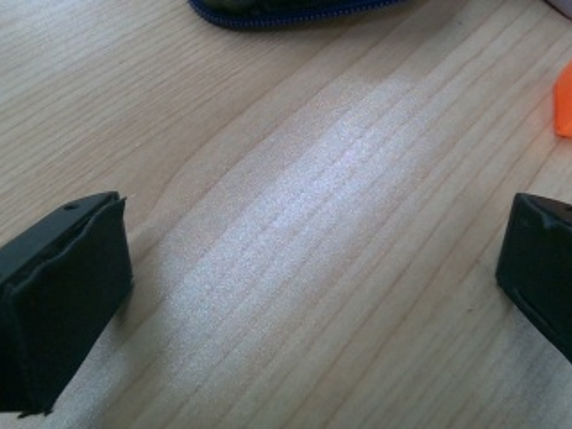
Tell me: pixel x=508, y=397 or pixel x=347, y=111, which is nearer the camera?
Pixel x=508, y=397

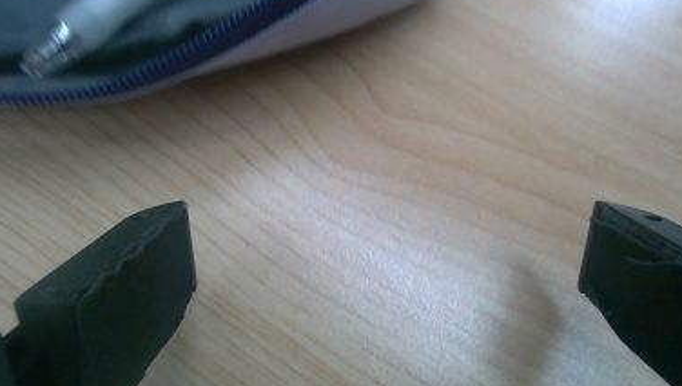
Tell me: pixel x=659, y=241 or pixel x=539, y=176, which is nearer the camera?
Pixel x=659, y=241

